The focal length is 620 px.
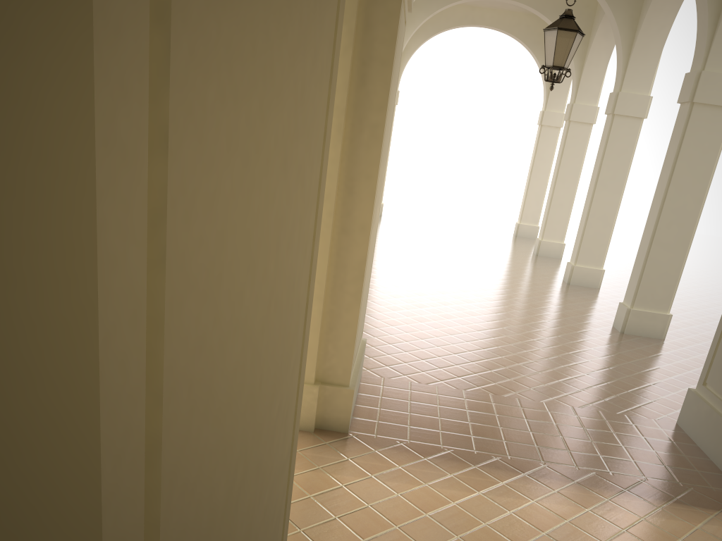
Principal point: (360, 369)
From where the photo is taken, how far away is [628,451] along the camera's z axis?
591 cm

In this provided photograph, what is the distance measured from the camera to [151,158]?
2.03 feet

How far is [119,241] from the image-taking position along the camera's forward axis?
1.77 ft

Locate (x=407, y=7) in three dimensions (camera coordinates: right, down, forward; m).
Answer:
(0.41, -3.18, 5.42)

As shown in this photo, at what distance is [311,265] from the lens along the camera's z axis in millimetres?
1809

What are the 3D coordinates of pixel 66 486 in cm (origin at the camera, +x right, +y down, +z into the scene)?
(-28, 11, 58)

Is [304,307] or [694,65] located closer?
[304,307]

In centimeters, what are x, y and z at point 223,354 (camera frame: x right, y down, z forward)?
(-21, -2, 95)

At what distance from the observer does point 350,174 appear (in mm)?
4783

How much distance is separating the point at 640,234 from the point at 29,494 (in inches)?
1223

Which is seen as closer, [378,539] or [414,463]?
[378,539]

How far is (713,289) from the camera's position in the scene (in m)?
15.8

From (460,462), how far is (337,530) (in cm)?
154

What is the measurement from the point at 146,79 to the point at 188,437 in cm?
46

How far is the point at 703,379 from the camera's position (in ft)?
21.2

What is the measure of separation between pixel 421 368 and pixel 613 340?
13.3 feet

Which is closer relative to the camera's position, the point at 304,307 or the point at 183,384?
the point at 183,384

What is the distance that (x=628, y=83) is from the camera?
12.4 meters

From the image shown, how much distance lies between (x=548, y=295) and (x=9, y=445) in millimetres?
12584

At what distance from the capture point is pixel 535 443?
5.81 meters

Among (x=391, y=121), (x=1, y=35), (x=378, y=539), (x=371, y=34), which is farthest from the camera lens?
(x=391, y=121)

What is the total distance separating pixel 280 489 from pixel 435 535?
261 cm

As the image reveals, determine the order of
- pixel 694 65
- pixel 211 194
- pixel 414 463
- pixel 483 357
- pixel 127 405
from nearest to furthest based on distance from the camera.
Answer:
pixel 127 405, pixel 211 194, pixel 414 463, pixel 483 357, pixel 694 65
